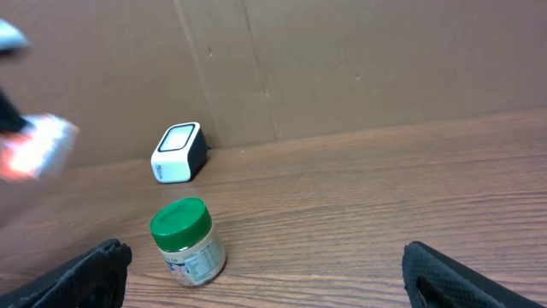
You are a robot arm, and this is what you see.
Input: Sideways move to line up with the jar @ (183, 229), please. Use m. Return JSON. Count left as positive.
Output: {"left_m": 0.093}
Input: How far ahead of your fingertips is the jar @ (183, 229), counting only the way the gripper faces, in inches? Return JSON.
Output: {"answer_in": 6.2}
